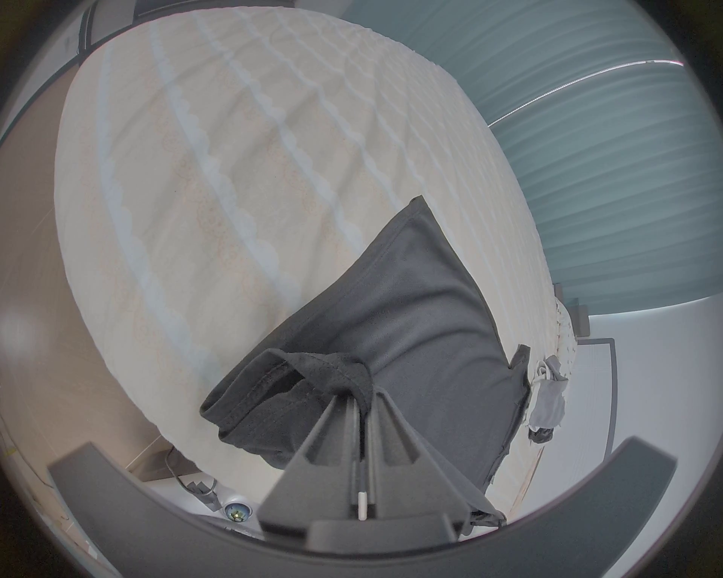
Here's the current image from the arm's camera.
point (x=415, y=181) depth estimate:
23.7 centimeters
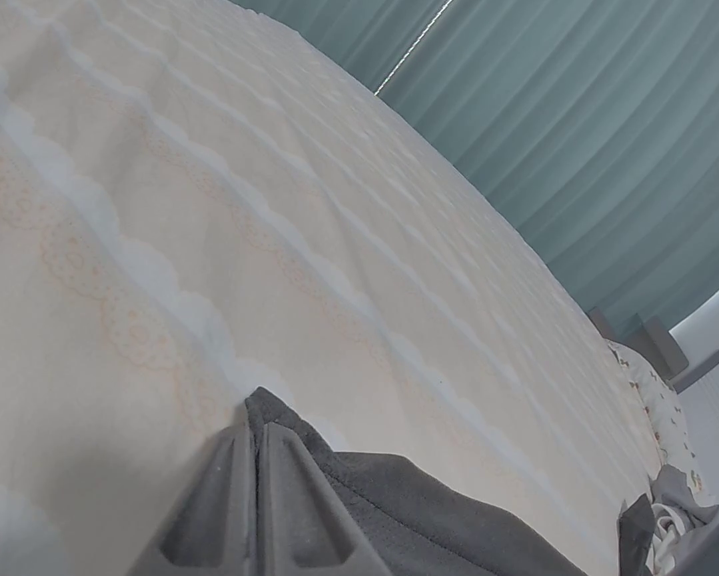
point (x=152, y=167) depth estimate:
12.5 centimeters
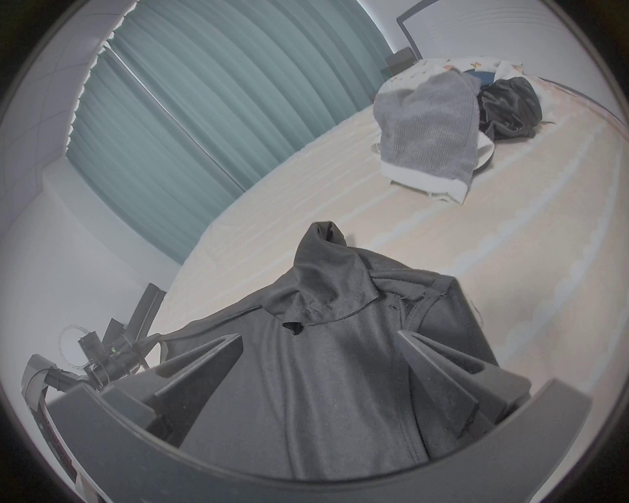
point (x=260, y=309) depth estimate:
23.7 centimeters
